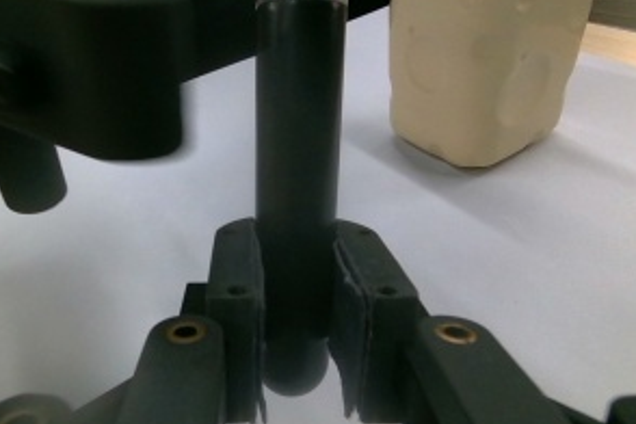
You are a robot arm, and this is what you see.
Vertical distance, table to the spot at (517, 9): 93 mm.
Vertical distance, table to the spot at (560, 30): 73 mm.
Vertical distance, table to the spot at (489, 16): 93 mm.
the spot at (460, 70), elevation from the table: 65 mm.
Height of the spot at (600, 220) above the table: 0 mm.
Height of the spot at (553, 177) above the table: 0 mm.
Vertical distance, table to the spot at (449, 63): 67 mm.
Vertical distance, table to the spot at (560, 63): 55 mm.
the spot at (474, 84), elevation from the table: 59 mm.
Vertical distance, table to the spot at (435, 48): 73 mm.
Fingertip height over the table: 101 mm.
